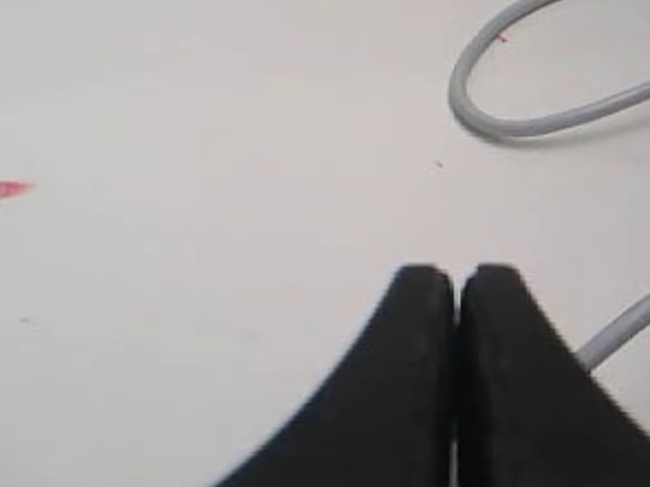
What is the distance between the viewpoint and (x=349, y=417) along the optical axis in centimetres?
8.5

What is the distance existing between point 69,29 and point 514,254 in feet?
0.895

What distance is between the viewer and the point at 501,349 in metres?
0.096

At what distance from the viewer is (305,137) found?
0.455m

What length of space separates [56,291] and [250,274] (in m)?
0.067

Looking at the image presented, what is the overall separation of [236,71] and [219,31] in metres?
0.040

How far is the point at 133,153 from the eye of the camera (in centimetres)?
46.0

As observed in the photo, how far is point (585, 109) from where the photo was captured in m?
0.445

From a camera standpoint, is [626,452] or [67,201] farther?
[67,201]

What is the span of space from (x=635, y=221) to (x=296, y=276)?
12.6cm

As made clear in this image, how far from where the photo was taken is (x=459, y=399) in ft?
0.342

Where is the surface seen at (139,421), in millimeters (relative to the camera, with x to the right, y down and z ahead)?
(-56, 53, 353)

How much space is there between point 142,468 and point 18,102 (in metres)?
0.221

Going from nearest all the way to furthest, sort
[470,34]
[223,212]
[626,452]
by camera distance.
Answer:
[626,452] → [223,212] → [470,34]

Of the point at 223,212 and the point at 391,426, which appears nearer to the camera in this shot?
the point at 391,426

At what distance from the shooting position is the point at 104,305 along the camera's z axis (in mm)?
394

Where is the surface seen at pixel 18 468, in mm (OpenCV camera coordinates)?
(-89, 64, 346)

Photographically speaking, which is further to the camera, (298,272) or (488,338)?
(298,272)

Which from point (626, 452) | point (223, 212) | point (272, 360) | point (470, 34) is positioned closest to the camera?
point (626, 452)

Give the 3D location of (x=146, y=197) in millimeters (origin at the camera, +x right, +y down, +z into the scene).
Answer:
(-69, -19, 437)

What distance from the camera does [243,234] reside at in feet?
1.358

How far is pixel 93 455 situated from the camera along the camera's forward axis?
0.346 m

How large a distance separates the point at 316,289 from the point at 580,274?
93 mm
